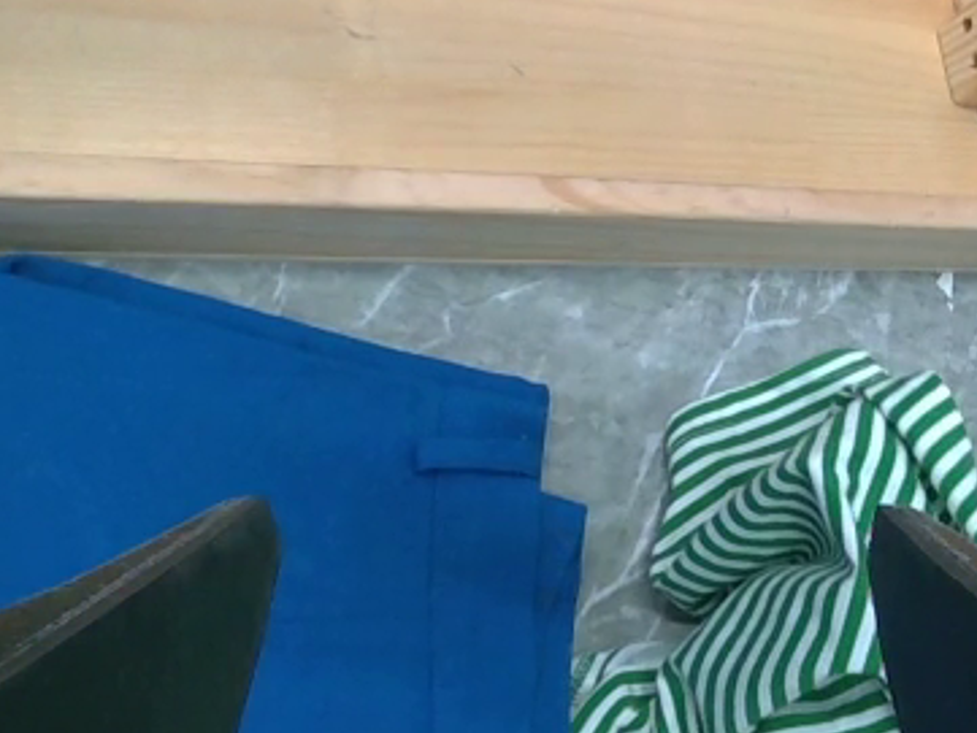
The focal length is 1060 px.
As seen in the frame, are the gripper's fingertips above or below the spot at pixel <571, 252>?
Below

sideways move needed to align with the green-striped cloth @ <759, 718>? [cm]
Right by 5.5 cm

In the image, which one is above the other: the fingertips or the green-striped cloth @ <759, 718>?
The fingertips

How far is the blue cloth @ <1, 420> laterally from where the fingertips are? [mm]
Left by 194 mm

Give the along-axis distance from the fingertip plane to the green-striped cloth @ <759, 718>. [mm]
66 mm

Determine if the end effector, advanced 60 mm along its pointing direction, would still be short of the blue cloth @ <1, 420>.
Yes

